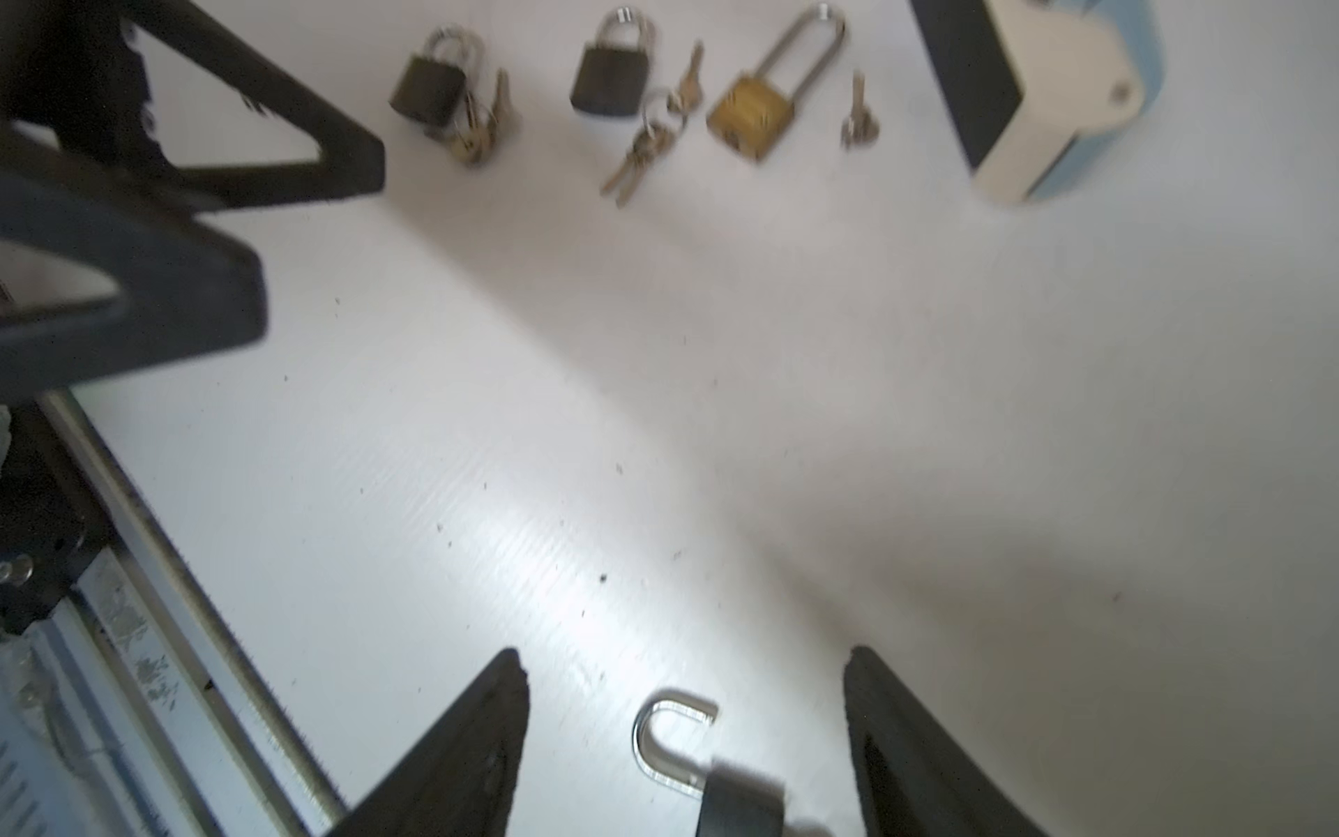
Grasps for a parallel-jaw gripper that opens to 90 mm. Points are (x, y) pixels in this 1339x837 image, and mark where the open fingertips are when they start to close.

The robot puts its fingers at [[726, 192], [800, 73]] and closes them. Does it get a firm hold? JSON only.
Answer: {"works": true}

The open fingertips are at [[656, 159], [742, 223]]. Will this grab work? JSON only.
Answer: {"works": false, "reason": "misses"}

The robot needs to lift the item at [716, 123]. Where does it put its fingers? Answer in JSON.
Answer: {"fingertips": [[708, 96], [796, 156]]}

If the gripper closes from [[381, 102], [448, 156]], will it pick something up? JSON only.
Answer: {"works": false, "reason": "slips"}

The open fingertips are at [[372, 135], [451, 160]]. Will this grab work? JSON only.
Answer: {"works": false, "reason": "misses"}

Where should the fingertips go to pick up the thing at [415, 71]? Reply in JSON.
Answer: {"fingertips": [[388, 151], [473, 42]]}

